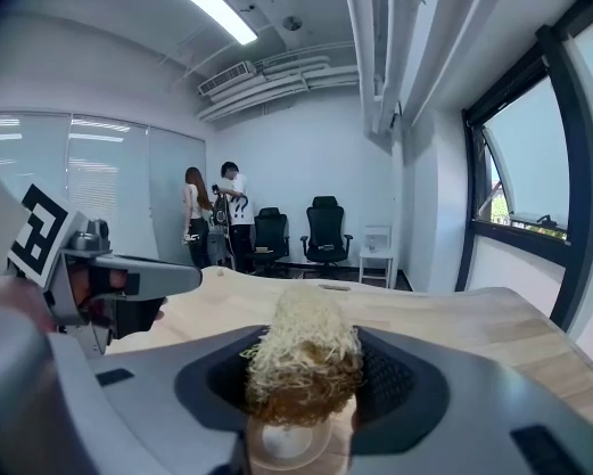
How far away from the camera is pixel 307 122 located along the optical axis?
233.8cm

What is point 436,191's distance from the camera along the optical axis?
1075mm

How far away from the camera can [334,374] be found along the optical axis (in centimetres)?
6.2

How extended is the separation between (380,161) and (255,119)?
218.0 cm

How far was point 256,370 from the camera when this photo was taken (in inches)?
2.53

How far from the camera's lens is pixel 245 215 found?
7.579 feet

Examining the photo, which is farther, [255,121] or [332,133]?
[255,121]

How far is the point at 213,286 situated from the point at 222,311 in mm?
207

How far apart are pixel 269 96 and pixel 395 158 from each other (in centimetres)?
199.6

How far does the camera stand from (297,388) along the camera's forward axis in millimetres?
58

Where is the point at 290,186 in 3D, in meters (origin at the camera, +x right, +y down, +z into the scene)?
(-0.092, -0.784, 2.579)

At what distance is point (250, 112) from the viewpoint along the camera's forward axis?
8.687 feet

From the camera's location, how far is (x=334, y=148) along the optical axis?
2274mm

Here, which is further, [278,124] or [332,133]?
[278,124]

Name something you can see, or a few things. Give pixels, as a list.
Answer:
- bowl [281,444]

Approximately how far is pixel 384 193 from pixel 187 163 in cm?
317.6

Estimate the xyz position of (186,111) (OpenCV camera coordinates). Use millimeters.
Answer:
(-1890, -2126, 2288)

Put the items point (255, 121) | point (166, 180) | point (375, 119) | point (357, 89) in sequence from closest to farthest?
point (375, 119) → point (357, 89) → point (166, 180) → point (255, 121)
